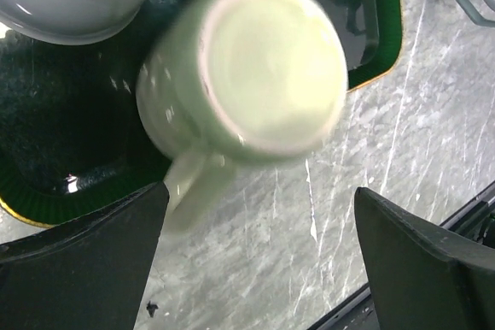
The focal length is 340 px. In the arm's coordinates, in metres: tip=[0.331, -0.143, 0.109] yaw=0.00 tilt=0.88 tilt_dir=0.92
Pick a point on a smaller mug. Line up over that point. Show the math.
Smaller mug: pixel (241, 86)
Going straight down, the gripper lands at: (180, 153)
Error right in the image ≈ -0.010 m (as if seen from straight overhead; perspective puts the point's pixel right of the landing spot)
Error up in the image ≈ 0.046 m
Image right, in the arm's axes = (cos(yaw), sin(yaw)) = (cos(0.00), sin(0.00)) = (1.000, 0.000)
Image up, in the arm's axes = (-sin(yaw), cos(yaw)) = (0.000, 1.000)
Move = error right × image right + error up × image up = -0.010 × (1.000, 0.000) + 0.046 × (0.000, 1.000) = (-0.010, 0.046) m
New position = tip + move = (0.331, -0.143) + (-0.010, 0.046) = (0.321, -0.097) m
Length of the move = √((-0.010)² + 0.046²) = 0.047 m
Lined up to begin with (within 0.02 m)? 0.047 ≥ 0.02, so no
